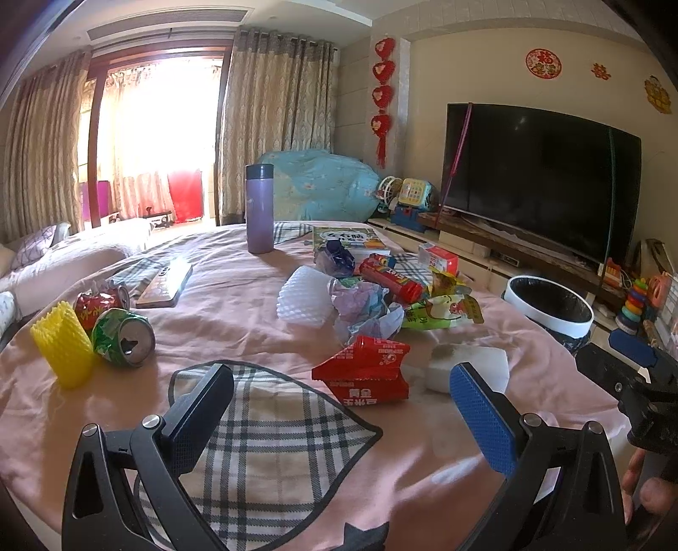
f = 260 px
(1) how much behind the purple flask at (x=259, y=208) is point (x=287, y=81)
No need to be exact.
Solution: Looks like 1323 millimetres.
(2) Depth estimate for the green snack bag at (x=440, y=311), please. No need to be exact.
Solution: 325 millimetres from the camera.
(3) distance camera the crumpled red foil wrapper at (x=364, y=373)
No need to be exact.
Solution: About 213 millimetres.
